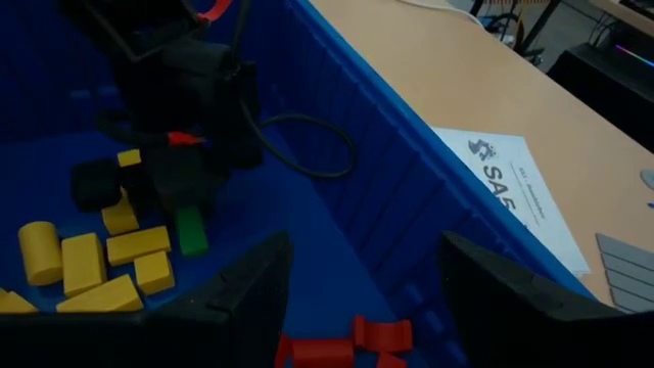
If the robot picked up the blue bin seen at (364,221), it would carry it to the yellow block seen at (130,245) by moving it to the left in the frame.
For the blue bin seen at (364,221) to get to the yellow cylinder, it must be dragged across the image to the left.
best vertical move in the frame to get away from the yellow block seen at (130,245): up
